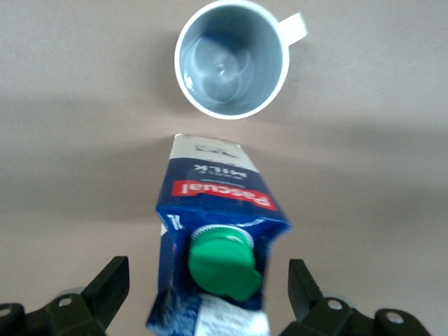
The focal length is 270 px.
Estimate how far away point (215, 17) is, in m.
0.22
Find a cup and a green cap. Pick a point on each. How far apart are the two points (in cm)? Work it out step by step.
Cup: at (232, 52), depth: about 28.0 cm
Green cap: at (221, 260), depth: about 13.2 cm
Offset in the image plane: about 16.7 cm
Depth offset = 28.0 - 13.2 = 14.8 cm
Straight-line distance = sqrt(offset in the image plane^2 + depth offset^2) = sqrt(16.7^2 + 14.8^2) = 22.3 cm
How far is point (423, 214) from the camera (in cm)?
36.8
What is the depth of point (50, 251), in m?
0.32
